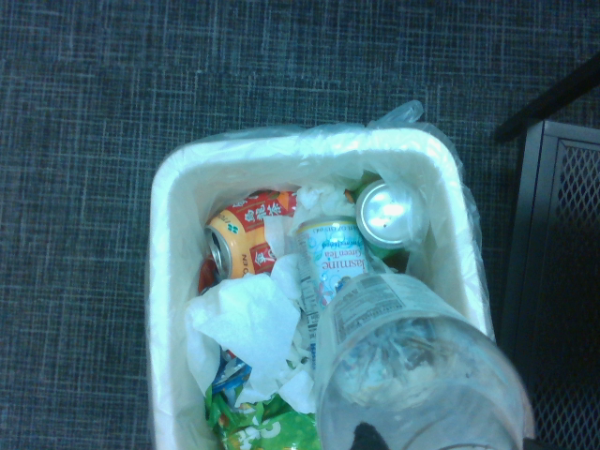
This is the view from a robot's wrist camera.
Operator: Work out how far pixel <570, 42> is from the camera's viewpoint.
Options: 121.2 cm | 78.0 cm | 50.1 cm
Robot: 78.0 cm
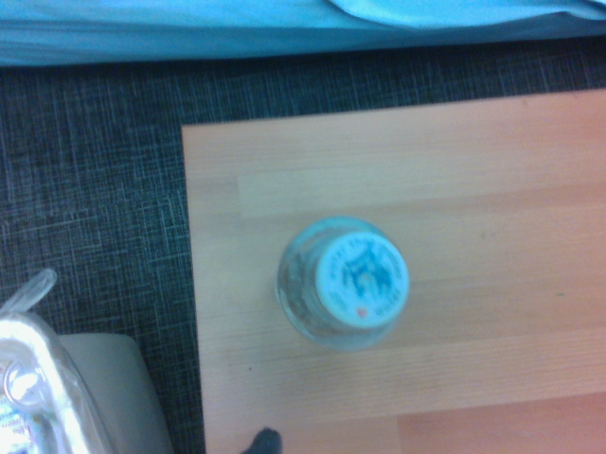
Operator: Work out how far pixel <575, 201> is from the camera's viewpoint.
Options: 394.6 cm | 42.1 cm | 88.8 cm | 187.2 cm
Robot: 42.1 cm
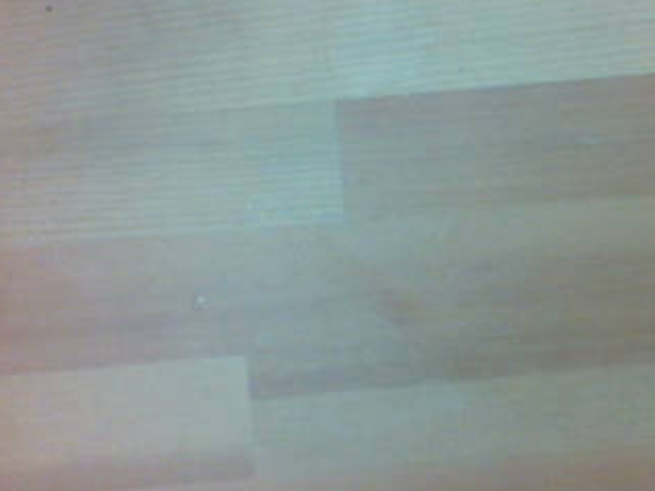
Operator: Work out how far pixel <32, 314> is from the camera's viewpoint.
Options: 26.7 cm | 120.1 cm | 44.1 cm | 72.8 cm
Robot: 44.1 cm
